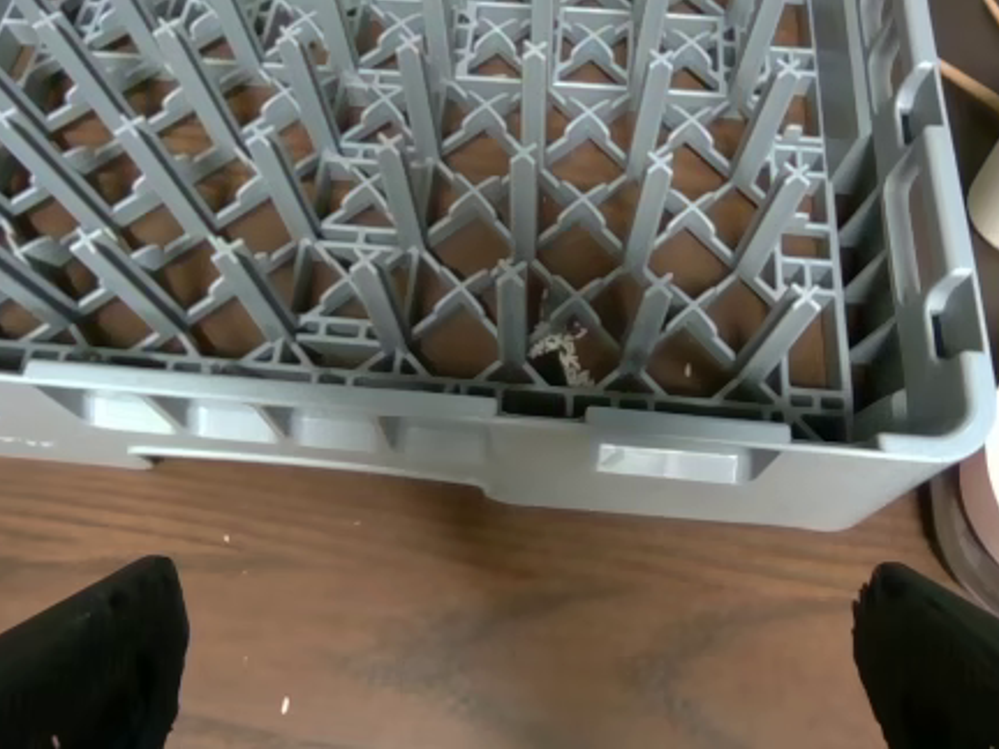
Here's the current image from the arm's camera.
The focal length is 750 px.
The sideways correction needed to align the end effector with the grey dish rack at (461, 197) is 1.2 in left.
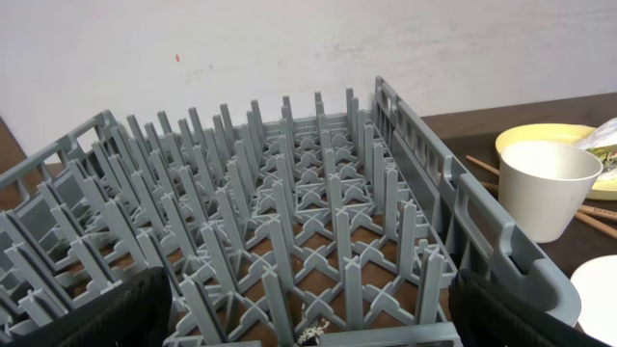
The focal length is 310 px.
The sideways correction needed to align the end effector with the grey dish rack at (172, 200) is 5.1 in left.
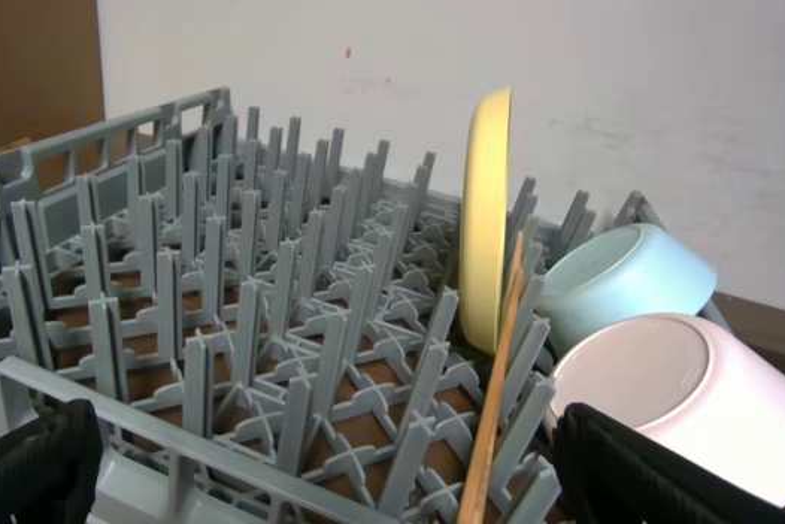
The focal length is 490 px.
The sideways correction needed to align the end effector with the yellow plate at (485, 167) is 3.3 in right.
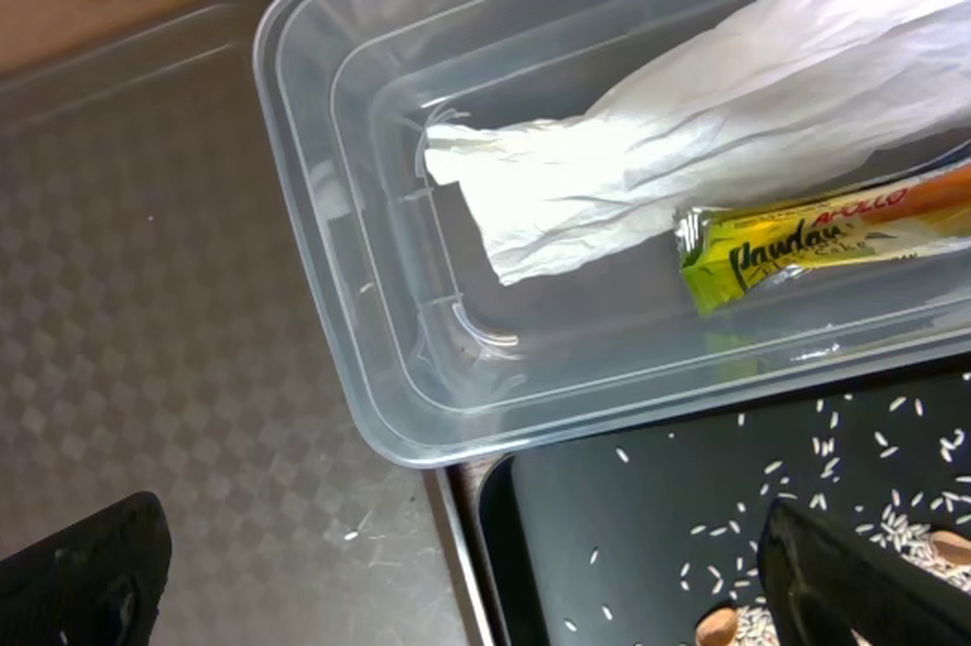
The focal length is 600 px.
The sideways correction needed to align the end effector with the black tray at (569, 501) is 1.9 in right.
